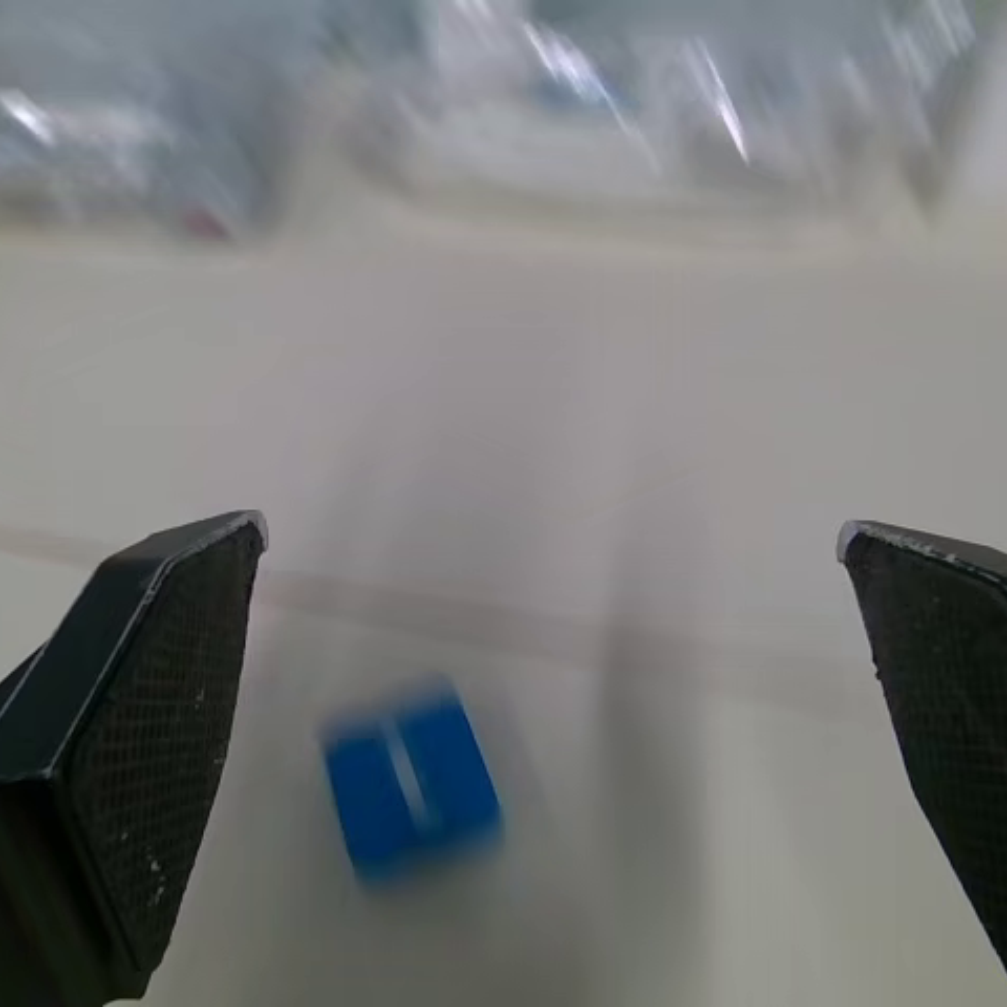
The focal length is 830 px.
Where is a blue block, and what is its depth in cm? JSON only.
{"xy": [412, 787], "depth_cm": 14.2}
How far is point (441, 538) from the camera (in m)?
0.198
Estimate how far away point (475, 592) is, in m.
0.186
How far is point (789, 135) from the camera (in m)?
0.269
